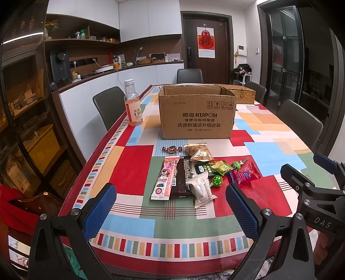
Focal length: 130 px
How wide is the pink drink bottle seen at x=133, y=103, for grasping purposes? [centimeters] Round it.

About 6 cm.

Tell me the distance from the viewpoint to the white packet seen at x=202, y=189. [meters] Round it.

About 0.24 m.

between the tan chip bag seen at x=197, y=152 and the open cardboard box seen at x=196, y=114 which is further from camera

The open cardboard box.

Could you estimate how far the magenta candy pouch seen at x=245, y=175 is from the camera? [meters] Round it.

About 0.26 m.

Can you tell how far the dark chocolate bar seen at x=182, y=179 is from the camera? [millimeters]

About 287 mm.

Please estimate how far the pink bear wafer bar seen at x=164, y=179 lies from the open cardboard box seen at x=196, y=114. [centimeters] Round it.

About 21 cm.

